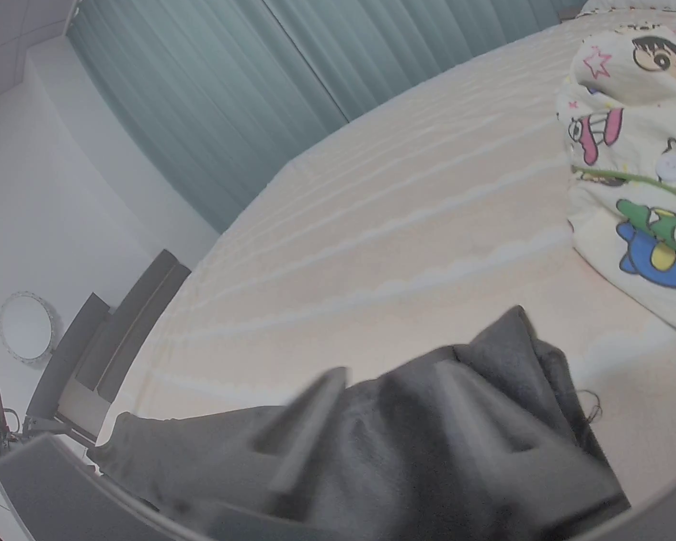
i need the depth for the surface at column 201, row 218
Report lengths in centimetres.

229.7 centimetres

The surface at column 225, row 288 vs the surface at column 410, row 194: is the first one nearer the camera? Yes or no?

No

how far apart the surface at column 179, row 244 and the surface at column 410, row 194
Report lengths in centimetres.

237.9 centimetres

What depth does the camera see the surface at column 220, row 63 at? Report lengths in centimetres.

119.1 centimetres

